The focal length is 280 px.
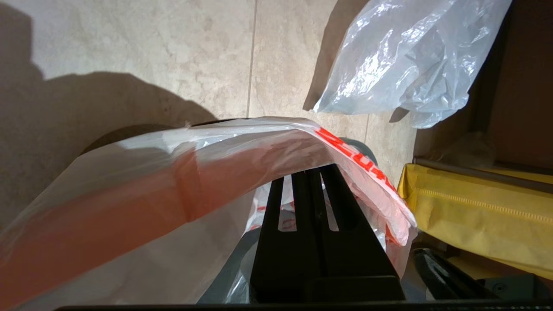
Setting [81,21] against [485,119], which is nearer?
[81,21]

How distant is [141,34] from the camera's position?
337 mm

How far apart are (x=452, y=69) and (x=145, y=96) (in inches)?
20.71

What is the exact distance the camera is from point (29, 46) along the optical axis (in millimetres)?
283

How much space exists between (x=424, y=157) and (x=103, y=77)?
74.6 cm

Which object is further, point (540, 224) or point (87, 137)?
point (540, 224)

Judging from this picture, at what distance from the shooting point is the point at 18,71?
282 millimetres

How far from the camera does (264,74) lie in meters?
0.445

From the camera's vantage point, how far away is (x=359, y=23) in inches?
17.99

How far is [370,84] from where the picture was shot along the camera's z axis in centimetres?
48.6

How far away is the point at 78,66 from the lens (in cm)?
30.8

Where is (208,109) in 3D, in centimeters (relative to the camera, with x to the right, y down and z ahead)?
(-9.9, -7.3, 40.4)

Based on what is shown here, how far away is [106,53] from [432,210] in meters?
0.717

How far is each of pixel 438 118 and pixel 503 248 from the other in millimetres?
303

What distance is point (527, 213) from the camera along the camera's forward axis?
53.7 centimetres

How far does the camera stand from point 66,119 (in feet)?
1.024

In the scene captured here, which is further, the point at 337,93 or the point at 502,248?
the point at 502,248

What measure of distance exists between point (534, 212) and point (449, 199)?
0.145 m

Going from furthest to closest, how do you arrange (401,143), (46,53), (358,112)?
(401,143) > (358,112) > (46,53)

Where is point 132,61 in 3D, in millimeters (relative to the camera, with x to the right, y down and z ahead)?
(-175, -121, 337)

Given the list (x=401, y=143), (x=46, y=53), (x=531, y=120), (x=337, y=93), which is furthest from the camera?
(x=531, y=120)

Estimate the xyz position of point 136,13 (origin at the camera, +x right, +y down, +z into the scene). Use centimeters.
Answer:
(-16.6, -17.5, 32.9)

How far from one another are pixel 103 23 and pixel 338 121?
41.2cm
